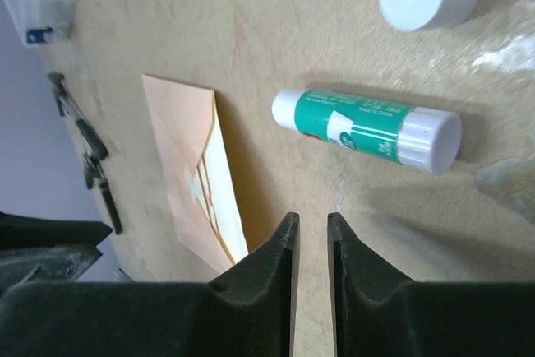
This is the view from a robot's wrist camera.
Prompt: Can you estimate how wide the glue stick actually is, in inches?
Response: 0.7

Prompt: Say the depth of the envelope. Measure in inches.
Response: 9.9

Prompt: Tell me the distance from the viewpoint to the glue stick. Measure in inches.
Response: 4.2

